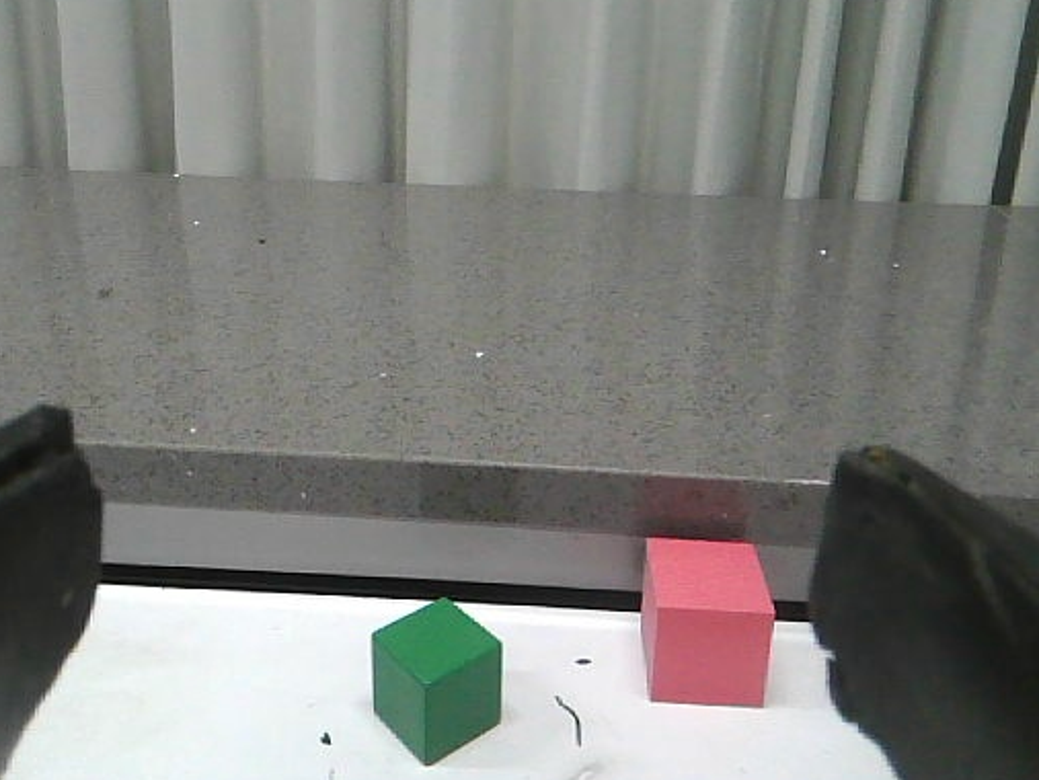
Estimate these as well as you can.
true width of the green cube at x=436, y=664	2.9 inches
